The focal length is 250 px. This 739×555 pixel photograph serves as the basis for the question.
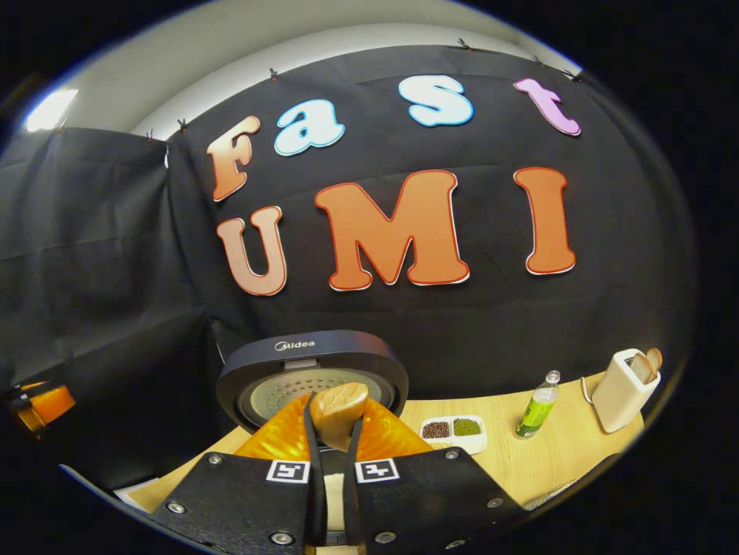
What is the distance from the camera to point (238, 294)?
806 mm

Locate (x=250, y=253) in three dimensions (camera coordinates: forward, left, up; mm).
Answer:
(755, 396, 96)

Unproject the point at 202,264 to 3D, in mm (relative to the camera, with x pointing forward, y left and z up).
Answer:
(838, 673, 68)

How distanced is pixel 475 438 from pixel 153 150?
1.777 m

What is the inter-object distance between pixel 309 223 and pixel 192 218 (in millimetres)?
588

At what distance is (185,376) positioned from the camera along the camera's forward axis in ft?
2.619

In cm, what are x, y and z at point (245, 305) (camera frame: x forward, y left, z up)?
(80.6, 44.7, -11.6)

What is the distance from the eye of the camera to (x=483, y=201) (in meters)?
0.539

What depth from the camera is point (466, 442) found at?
1.296ft

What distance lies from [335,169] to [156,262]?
0.894m

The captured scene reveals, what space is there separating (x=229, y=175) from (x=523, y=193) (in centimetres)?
93.9

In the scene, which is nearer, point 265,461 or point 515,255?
point 265,461

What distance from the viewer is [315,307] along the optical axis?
2.361 feet

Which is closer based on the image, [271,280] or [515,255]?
[515,255]

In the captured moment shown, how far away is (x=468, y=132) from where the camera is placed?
0.507 m

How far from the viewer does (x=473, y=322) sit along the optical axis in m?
0.597

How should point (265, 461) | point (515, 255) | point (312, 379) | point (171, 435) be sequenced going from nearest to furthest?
point (265, 461), point (312, 379), point (515, 255), point (171, 435)

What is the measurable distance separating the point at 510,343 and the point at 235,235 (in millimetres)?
951

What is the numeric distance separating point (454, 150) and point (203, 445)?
169.9 centimetres

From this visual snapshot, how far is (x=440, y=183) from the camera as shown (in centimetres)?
55.6

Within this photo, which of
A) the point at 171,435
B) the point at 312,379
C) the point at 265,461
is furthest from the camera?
the point at 171,435

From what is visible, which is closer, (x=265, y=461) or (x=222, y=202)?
(x=265, y=461)

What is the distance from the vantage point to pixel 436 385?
0.654 metres
